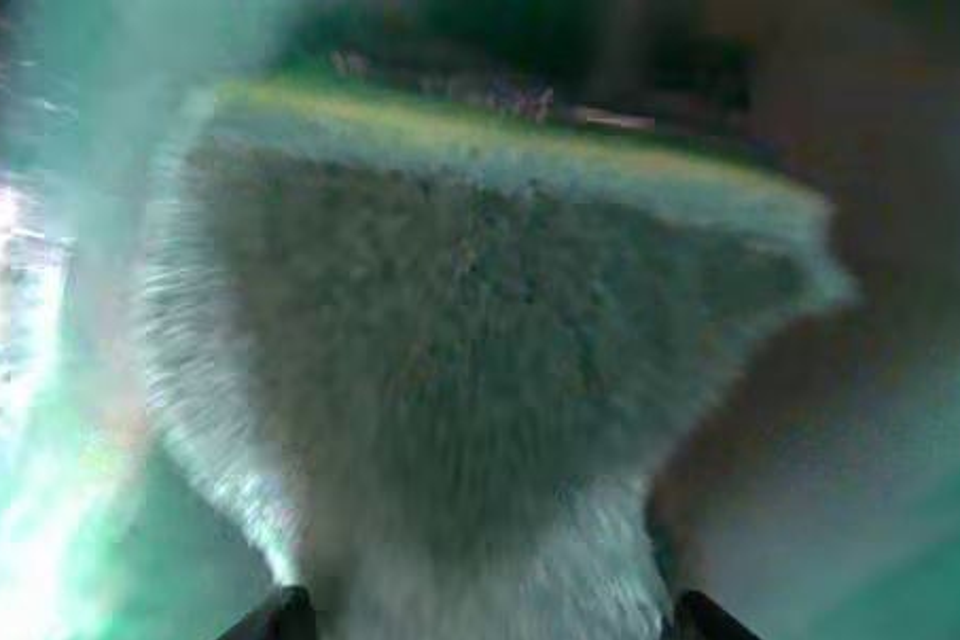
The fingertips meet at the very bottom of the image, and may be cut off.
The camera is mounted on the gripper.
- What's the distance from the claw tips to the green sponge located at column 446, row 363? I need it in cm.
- My estimate: 3.7 cm.
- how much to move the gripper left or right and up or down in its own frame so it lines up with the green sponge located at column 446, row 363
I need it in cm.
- Move 0.5 cm to the left and 3.3 cm up.
